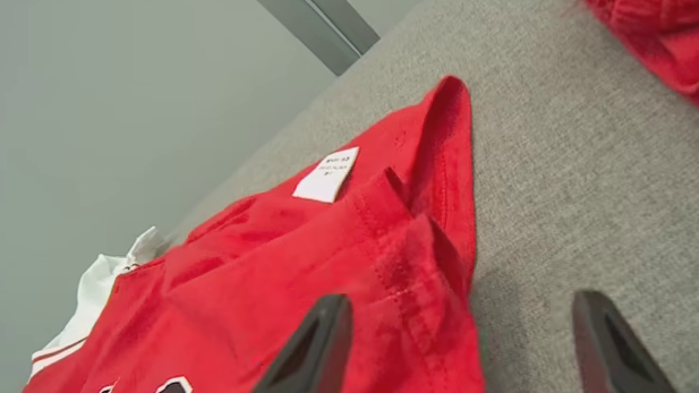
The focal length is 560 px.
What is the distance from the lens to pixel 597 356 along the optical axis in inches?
3.30

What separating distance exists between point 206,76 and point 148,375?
0.436 metres

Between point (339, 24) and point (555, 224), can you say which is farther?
point (339, 24)

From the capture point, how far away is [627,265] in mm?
133

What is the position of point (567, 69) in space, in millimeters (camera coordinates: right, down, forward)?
(78, -46, 196)

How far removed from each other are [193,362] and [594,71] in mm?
199

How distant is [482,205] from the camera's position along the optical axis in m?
0.184

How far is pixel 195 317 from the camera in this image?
25.0 cm

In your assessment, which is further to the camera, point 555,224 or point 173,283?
point 173,283

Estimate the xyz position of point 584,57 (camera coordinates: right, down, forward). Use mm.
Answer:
(83, -50, 194)

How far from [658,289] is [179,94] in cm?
60.7

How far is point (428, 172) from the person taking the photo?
0.207 meters

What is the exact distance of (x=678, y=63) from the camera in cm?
15.0

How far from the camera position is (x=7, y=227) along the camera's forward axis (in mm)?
729

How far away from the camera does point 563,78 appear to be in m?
0.194

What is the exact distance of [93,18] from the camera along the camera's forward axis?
2.011 ft

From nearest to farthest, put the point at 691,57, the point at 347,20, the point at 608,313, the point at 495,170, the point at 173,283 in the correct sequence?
the point at 608,313 < the point at 691,57 < the point at 495,170 < the point at 173,283 < the point at 347,20

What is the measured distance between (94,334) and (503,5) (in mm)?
294

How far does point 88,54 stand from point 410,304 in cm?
58.5

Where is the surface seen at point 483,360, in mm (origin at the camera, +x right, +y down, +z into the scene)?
(37, 46, 148)

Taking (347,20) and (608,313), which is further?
(347,20)

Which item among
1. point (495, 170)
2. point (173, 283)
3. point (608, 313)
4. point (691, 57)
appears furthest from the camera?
point (173, 283)

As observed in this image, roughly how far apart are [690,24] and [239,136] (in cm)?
58.5
